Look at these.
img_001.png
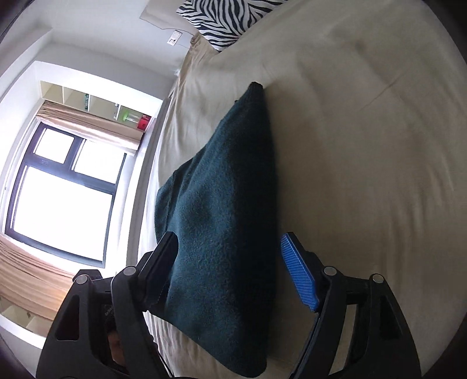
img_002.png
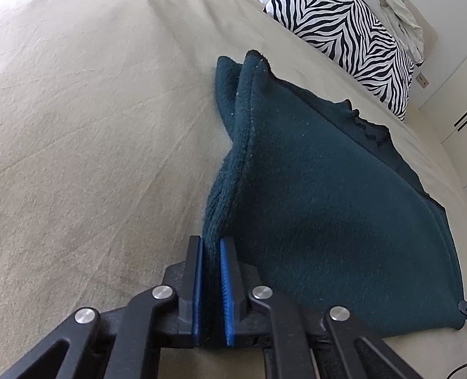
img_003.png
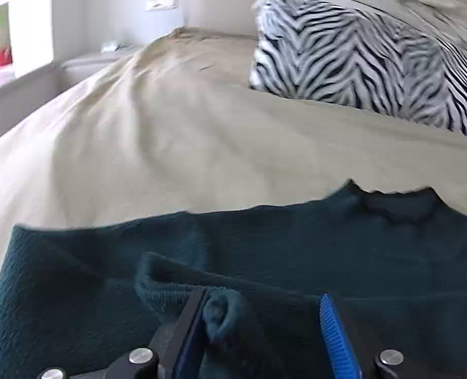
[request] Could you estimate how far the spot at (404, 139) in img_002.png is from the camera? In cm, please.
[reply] 56.5 cm
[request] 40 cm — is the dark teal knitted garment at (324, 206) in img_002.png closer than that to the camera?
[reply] Yep
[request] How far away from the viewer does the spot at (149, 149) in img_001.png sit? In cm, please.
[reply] 154.1 cm
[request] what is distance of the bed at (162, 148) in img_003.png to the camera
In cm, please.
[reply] 37.9 cm
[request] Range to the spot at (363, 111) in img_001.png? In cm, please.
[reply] 12.7 cm
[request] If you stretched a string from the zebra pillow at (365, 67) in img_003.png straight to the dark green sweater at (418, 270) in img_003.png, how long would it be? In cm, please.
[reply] 52.6 cm
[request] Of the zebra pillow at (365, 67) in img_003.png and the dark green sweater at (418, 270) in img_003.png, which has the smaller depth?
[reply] The dark green sweater
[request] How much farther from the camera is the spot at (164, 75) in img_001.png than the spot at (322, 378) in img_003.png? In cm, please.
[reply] 168.1 cm
